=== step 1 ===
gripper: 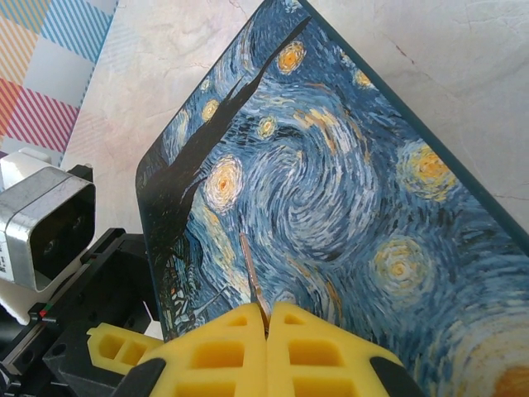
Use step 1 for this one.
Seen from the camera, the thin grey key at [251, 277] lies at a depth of 12 cm.
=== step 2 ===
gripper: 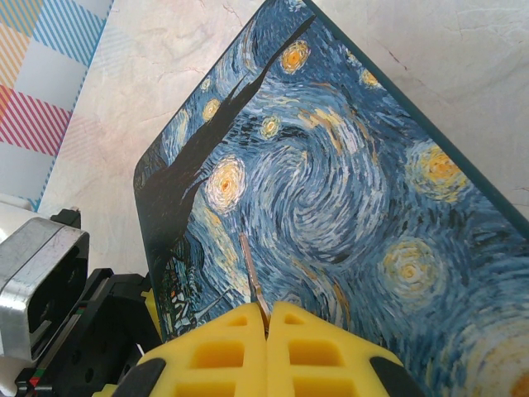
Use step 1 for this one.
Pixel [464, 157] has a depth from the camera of 14 cm.
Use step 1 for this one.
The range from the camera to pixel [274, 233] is 11 cm.
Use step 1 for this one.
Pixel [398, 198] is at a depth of 9 cm.
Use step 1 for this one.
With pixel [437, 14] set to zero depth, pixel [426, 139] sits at -8 cm.
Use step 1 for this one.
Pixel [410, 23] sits 17 cm from the camera.
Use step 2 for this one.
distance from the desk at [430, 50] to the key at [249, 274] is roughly 15 cm
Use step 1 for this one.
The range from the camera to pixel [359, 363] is 6 cm.
